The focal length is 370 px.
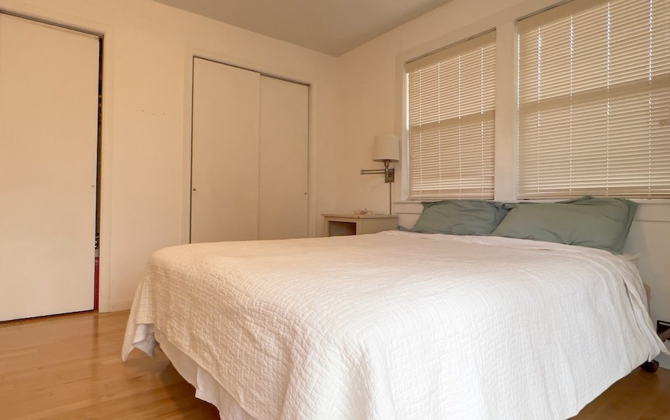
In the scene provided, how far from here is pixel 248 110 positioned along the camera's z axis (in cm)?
376

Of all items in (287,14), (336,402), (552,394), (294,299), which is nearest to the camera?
(336,402)

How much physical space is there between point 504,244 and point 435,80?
72.0 inches

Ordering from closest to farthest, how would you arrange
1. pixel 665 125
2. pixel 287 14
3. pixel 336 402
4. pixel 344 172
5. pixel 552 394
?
1. pixel 336 402
2. pixel 552 394
3. pixel 665 125
4. pixel 287 14
5. pixel 344 172

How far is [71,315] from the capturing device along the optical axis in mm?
2906

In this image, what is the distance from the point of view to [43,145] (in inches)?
110

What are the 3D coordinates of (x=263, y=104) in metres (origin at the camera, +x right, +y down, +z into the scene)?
(-0.76, -1.12, 3.90)

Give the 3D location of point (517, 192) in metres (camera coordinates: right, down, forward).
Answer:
(1.34, -0.13, 2.71)

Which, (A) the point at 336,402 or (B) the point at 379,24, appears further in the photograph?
(B) the point at 379,24

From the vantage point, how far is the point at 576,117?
239cm

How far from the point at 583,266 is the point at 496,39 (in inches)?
80.6

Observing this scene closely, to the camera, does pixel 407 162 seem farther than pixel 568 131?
Yes

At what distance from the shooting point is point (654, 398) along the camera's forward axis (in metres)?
1.66

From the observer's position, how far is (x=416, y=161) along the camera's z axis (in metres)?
3.47

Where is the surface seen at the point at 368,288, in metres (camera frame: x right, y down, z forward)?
(0.09, 0.21, 1.01)

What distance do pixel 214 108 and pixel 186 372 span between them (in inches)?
106

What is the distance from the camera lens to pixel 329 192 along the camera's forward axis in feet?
14.3

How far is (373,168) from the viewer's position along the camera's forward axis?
3873 millimetres

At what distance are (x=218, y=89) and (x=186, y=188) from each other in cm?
102

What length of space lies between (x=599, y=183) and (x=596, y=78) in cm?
66

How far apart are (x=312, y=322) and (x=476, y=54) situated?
2902 millimetres

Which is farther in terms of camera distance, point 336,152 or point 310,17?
point 336,152

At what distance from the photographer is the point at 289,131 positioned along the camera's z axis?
4.09 m
